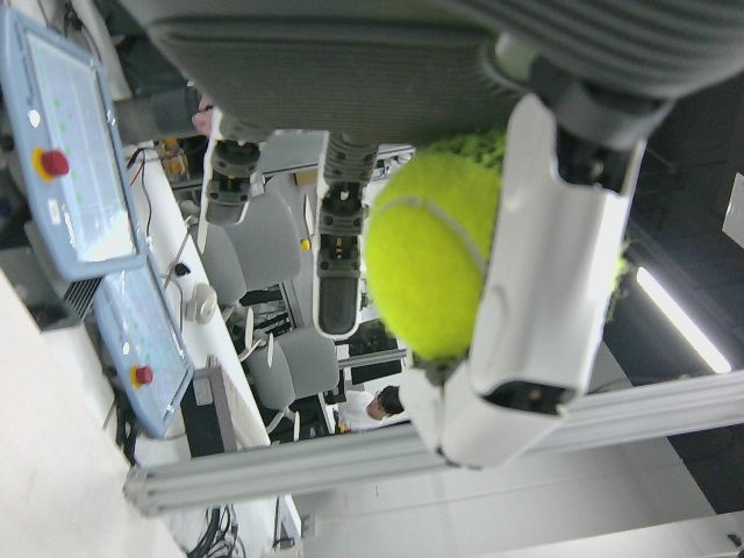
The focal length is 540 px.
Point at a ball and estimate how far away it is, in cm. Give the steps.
Location: (431, 272)
Edge pixels: (411, 351), (443, 140)
Size in pixels = √((443 - 411)² + (351 - 140)²) = 213 px
Physical size ≈ 4.4 cm
Distance = focal length · physical size / size in pixels = 540 · 4.4 / 213 = 11.2 cm
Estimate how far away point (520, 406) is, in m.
0.087
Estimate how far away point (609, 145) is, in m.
0.072
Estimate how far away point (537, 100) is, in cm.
7.6
